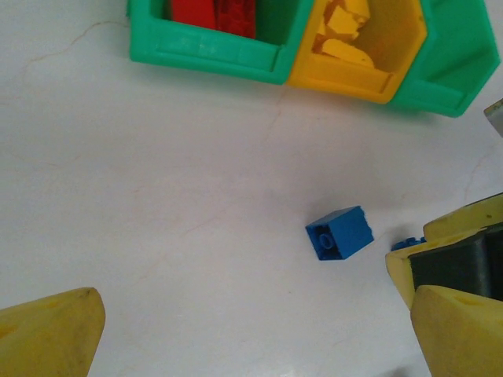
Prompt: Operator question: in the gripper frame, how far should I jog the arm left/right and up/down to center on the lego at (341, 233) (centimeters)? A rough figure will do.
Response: 7 centimeters right, 6 centimeters down

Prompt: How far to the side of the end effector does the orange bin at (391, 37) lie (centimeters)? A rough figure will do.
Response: 13 centimeters right

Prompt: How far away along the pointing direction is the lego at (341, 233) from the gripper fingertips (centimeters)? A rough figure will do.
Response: About 13 centimeters

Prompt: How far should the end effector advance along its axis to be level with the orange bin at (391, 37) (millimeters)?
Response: About 257 millimeters

